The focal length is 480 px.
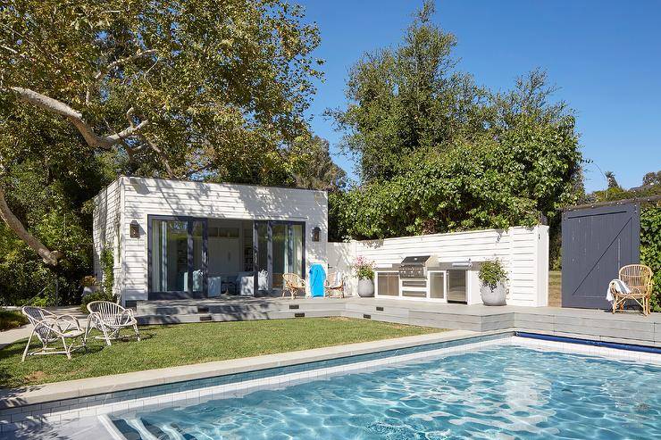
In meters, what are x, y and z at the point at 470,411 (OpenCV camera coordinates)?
(1.59, 2.18, 5.48)

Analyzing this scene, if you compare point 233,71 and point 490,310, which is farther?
point 233,71

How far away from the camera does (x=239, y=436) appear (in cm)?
479

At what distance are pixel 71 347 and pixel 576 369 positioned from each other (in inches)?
296

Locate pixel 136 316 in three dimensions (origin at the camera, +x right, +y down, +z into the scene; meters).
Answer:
(-4.25, 2.11, 10.54)

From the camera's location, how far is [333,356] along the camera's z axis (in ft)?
22.4

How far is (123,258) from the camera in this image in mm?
12625

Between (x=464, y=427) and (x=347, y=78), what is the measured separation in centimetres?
1889

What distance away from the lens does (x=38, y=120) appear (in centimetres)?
1543

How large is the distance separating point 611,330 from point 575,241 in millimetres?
2812

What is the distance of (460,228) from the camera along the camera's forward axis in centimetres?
1292

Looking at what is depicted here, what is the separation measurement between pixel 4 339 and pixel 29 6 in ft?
20.0

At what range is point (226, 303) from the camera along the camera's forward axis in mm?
11914

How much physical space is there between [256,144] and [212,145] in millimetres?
2009

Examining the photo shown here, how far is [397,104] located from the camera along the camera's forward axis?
19.0 metres

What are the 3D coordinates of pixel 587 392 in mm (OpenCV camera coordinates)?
(3281, 2202, 6160)

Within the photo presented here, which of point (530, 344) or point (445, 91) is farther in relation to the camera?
point (445, 91)

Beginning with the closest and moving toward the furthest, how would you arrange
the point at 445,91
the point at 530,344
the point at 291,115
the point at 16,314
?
the point at 530,344 → the point at 16,314 → the point at 291,115 → the point at 445,91

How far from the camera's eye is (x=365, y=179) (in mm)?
20297

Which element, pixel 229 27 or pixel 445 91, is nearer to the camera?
pixel 229 27

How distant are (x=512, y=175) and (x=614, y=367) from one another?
17.7 feet

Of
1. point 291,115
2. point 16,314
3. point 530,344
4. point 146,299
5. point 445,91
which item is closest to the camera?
point 530,344

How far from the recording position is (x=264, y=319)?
37.8 feet
